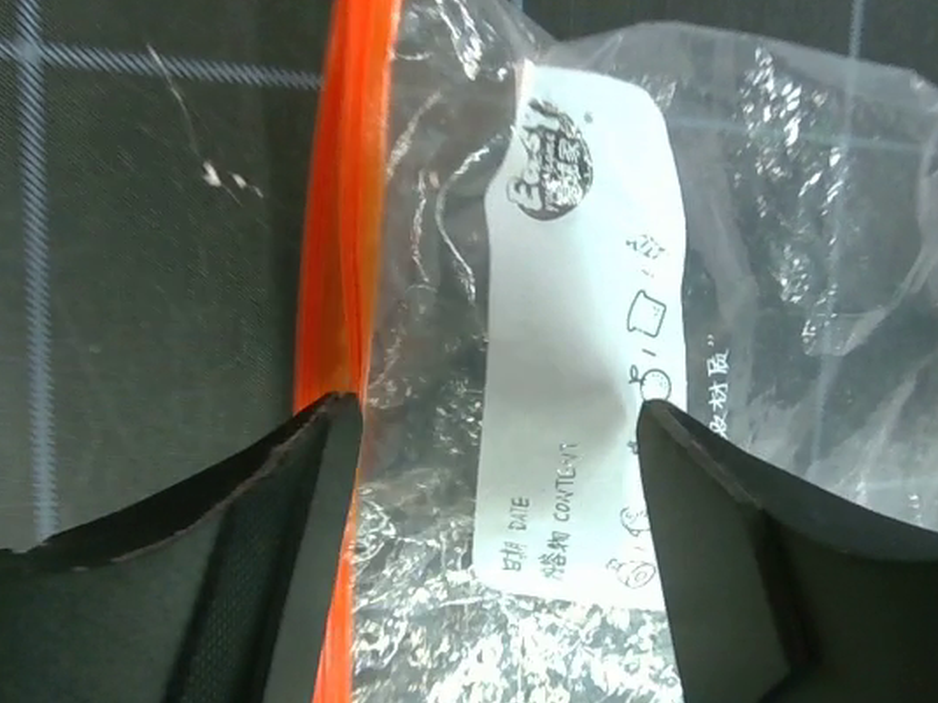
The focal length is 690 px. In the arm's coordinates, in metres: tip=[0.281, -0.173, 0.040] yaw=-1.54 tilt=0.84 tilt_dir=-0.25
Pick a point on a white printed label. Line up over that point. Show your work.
White printed label: at (589, 346)
Where the gripper would land: (463, 394)
Offset right in the image ~ 0.025 m
Offset up in the image ~ 0.014 m
Image right, in the arm's axes = (cos(yaw), sin(yaw)) = (cos(-1.54), sin(-1.54)) = (0.031, -1.000)
Image up, in the arm's axes = (-sin(yaw), cos(yaw)) = (1.000, 0.031)
Move = offset right * image right + offset up * image up = 0.025 * (0.031, -1.000) + 0.014 * (1.000, 0.031) = (0.015, -0.025) m
Goal = tip + move = (0.281, -0.173) + (0.015, -0.025) = (0.296, -0.198) m
Distance to move = sqrt(0.015**2 + (-0.025)**2) = 0.029 m
Lined up before moving (within 0.02 m)? 0.029 >= 0.02, so no
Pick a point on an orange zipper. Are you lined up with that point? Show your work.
Orange zipper: at (344, 170)
Where the gripper would land: (463, 394)
Offset right in the image ~ -0.029 m
Offset up in the image ~ 0.055 m
Image right, in the arm's axes = (cos(yaw), sin(yaw)) = (cos(-1.54), sin(-1.54)) = (0.031, -1.000)
Image up, in the arm's axes = (-sin(yaw), cos(yaw)) = (1.000, 0.031)
Move = offset right * image right + offset up * image up = -0.029 * (0.031, -1.000) + 0.055 * (1.000, 0.031) = (0.054, 0.031) m
Goal = tip + move = (0.281, -0.173) + (0.054, 0.031) = (0.335, -0.142) m
Distance to move = sqrt(0.054**2 + 0.031**2) = 0.062 m
Lined up (within 0.02 m)? 0.062 >= 0.02, so no
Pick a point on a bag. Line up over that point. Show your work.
Bag: at (791, 223)
Where the gripper would land: (463, 394)
Offset right in the image ~ 0.098 m
Offset up in the image ~ 0.047 m
Image right, in the arm's axes = (cos(yaw), sin(yaw)) = (cos(-1.54), sin(-1.54)) = (0.031, -1.000)
Image up, in the arm's axes = (-sin(yaw), cos(yaw)) = (1.000, 0.031)
Move = offset right * image right + offset up * image up = 0.098 * (0.031, -1.000) + 0.047 * (1.000, 0.031) = (0.050, -0.097) m
Goal = tip + move = (0.281, -0.173) + (0.050, -0.097) = (0.331, -0.270) m
Distance to move = sqrt(0.050**2 + (-0.097)**2) = 0.109 m
Lined up before moving (within 0.02 m)? 0.109 >= 0.02, so no
